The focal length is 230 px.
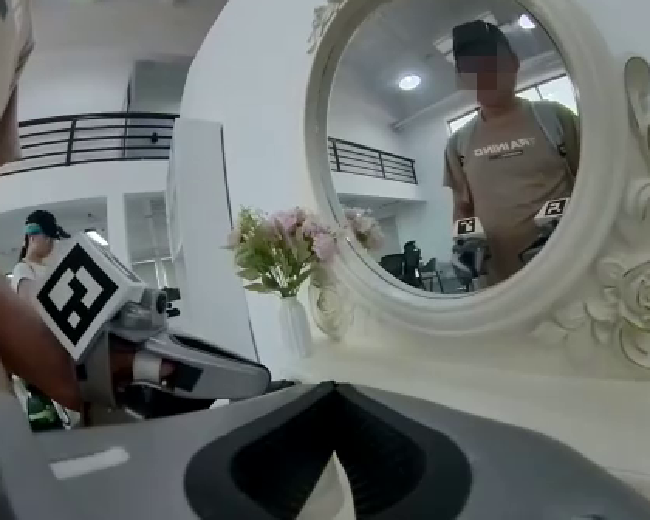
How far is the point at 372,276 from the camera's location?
405mm

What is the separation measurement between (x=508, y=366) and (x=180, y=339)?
1.206 ft

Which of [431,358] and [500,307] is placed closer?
[500,307]

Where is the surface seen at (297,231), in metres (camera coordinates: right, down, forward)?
(-0.048, -0.051, 0.409)

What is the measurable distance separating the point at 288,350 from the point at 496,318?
0.370 metres

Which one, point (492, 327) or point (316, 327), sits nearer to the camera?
point (492, 327)

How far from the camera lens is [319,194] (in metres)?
0.481

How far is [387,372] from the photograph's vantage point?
1.063ft

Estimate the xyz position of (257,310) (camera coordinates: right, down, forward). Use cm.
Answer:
(-30.5, 22.5, 102.2)

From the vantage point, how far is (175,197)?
105.1 cm

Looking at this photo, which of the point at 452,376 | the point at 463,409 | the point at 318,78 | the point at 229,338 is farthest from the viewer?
the point at 229,338

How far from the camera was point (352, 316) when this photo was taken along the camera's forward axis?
1.477 ft

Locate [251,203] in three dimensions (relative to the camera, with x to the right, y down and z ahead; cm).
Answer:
(-27.6, -21.3, 85.4)

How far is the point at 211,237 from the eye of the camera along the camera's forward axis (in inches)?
41.63

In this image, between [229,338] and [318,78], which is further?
[229,338]

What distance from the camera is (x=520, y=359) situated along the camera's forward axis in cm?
21.3

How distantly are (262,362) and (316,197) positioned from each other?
0.968 meters

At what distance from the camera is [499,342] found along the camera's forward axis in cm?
23.5

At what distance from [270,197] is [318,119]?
30.5 centimetres

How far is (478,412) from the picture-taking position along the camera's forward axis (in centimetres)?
18.3

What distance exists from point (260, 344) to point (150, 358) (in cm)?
102.2

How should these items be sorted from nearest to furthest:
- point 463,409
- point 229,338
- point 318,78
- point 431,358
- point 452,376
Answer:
point 463,409, point 452,376, point 431,358, point 318,78, point 229,338

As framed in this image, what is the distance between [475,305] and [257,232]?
37.8cm
